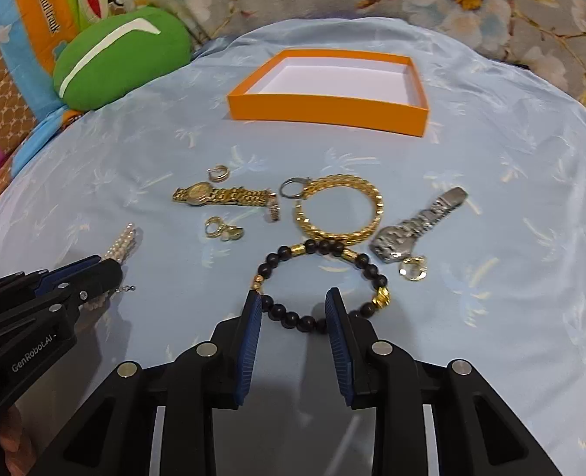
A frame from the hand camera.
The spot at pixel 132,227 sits 17.6 cm from the camera.
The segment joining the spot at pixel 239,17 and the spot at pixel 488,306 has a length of 66.4 cm.
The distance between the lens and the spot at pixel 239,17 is 44.3 cm.
